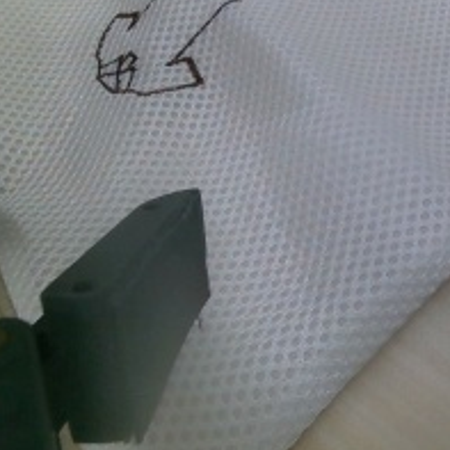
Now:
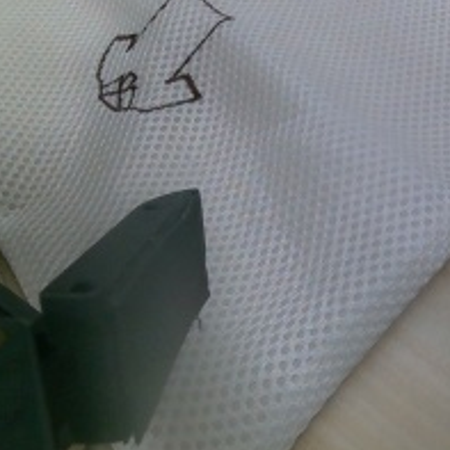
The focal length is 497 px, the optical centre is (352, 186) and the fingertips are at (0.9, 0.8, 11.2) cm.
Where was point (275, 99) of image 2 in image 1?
[280, 88]
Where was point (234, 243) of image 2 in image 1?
[230, 239]
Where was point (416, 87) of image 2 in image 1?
[430, 81]
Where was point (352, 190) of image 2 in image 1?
[358, 190]
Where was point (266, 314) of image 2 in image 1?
[259, 317]
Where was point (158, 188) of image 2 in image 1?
[153, 177]
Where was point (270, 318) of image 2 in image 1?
[263, 323]
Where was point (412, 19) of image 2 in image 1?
[429, 7]
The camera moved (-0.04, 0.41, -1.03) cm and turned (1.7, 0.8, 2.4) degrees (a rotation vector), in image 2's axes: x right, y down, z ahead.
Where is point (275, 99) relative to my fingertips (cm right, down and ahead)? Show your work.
Same point in image 1: (280, 88)
Lens distortion: small
Corrected for the turn = (280, 88) rotated by (-1.7, -0.8, -2.4) degrees = (270, 106)
Shift in y = 106 - 99 = 7 px, too small to triangulate
Depth by eye ≈ 19.3 cm
Right of the camera = (x - centre x) × depth / focal length = (275 - 352) × 19.3 / 497 = -3.0 cm
Down from the camera = (y - centre y) × depth / focal length = (99 - 186) × 19.3 / 497 = -3.4 cm
From the fingertips = (right, down, depth) - fingertips = (-3.0, -3.4, 19.3) - (0.9, 0.8, 11.2) = (-3.9, -4.2, 8.1) cm
Between the fingers? no
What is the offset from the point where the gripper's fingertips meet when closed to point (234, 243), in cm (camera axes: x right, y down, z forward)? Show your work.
Same point in image 1: (230, 239)
Lens distortion: small
Corrected for the turn = (230, 239) rotated by (-1.7, -0.8, -2.4) degrees = (225, 259)
Shift in y = 259 - 243 = 16 px
Pixels from centre = 259 - 186 = 73 px
Depth = (focal length × move down - pixels from centre × move ahead) / shift = (497 × 0.41 - 73 × (-1.03)) / 16 = (203.77 - (-75.19)) / 16 = 278.96 / 16 = 17.4 cm
Right of the camera = (x - centre x) × depth / focal length = (234 - 352) × 17.4 / 497 = -4.1 cm
Down from the camera = (y - centre y) × depth / focal length = (243 - 186) × 17.4 / 497 = 2.0 cm
From the fingertips = (right, down, depth) - fingertips = (-4.1, 2.0, 17.4) - (0.9, 0.8, 11.2) = (-5.0, 1.2, 6.2) cm
Between the fingers? no
